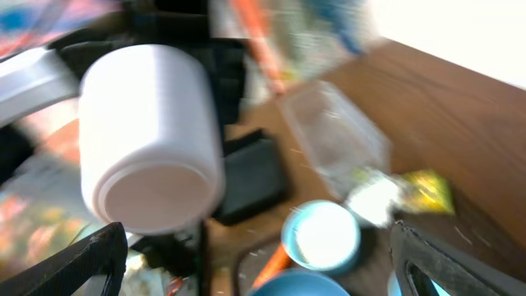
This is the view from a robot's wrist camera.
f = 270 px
the light blue cup at (x=309, y=209) along-axis offset from fingertips ... 0.33m.
required lateral move for the light blue cup at (x=309, y=209) ... Right.
